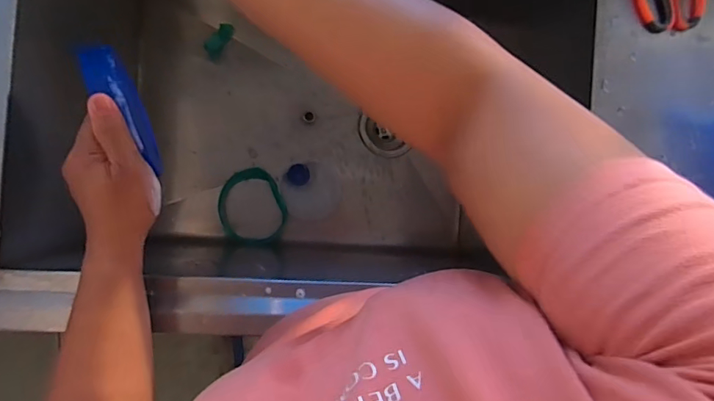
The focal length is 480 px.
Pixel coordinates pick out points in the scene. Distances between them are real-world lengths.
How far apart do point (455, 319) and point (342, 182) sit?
64.2 cm

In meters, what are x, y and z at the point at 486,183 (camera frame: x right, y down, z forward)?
(0.068, -0.009, 0.251)

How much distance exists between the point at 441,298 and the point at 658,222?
0.363 ft

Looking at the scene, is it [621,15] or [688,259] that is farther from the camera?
[621,15]

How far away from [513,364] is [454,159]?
121mm

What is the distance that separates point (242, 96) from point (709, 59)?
0.687 meters

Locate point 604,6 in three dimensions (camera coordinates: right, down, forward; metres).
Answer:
(0.279, -0.218, 0.535)

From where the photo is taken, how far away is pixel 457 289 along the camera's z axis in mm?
265

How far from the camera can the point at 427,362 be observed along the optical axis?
9.10 inches

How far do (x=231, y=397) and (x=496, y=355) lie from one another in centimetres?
14.8

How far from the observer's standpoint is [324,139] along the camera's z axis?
855 millimetres

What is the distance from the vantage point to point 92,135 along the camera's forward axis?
0.366 metres

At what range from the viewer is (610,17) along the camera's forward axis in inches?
21.21

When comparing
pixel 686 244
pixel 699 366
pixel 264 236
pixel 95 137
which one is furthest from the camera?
pixel 264 236

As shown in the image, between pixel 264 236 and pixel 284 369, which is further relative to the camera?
pixel 264 236

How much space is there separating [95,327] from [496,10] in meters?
0.674

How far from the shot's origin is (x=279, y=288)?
482 millimetres

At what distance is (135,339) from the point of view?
0.379m

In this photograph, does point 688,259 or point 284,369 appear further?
point 284,369

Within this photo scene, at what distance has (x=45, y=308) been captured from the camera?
44.2 cm

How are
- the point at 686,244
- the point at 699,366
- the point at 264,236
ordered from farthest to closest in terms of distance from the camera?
1. the point at 264,236
2. the point at 686,244
3. the point at 699,366

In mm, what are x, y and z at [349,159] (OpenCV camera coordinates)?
(-14, -75, 875)

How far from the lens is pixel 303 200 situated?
2.891 feet
